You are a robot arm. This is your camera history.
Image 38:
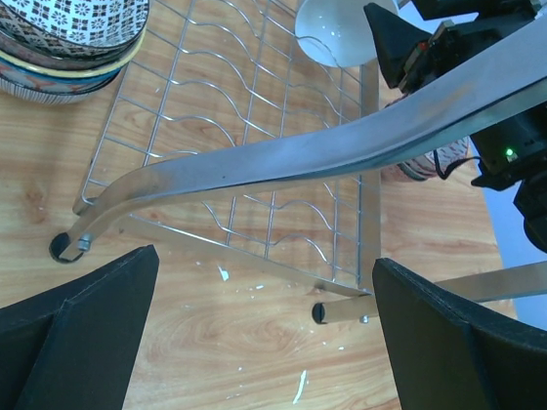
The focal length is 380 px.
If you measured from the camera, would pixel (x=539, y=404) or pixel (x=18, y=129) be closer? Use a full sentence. Of pixel (x=539, y=404) and pixel (x=18, y=129), the shallower in depth is pixel (x=539, y=404).
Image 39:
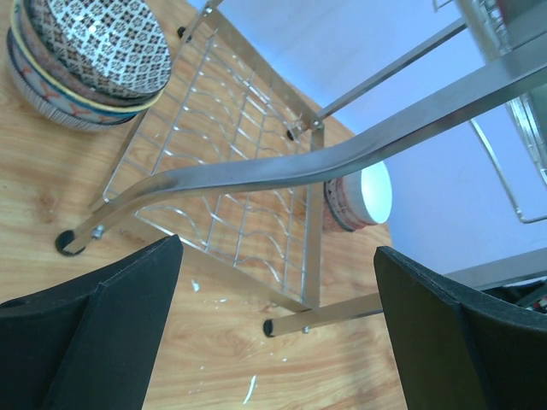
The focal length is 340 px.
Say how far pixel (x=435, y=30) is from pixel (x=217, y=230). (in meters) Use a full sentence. The vector from pixel (x=435, y=30) to pixel (x=217, y=230) has a length of 0.634m.
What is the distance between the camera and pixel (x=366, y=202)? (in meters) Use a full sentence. In this image, the depth of pixel (x=366, y=202) is roughly 0.523m.
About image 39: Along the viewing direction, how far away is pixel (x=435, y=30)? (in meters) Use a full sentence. Pixel (x=435, y=30) sits 0.699m from the camera.
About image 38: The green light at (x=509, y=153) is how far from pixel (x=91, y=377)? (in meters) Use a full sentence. Taking depth into account, pixel (x=91, y=377) and the green light at (x=509, y=153) are 0.311m apart.
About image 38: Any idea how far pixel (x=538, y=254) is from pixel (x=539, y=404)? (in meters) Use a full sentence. Pixel (x=538, y=254) and pixel (x=539, y=404) sit about 0.825m from each other.
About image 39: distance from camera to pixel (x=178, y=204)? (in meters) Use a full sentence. The camera sees pixel (x=178, y=204) at a depth of 0.403m.
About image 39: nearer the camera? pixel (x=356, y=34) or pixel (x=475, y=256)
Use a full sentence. Of pixel (x=356, y=34) and pixel (x=475, y=256), the camera is closer to pixel (x=356, y=34).
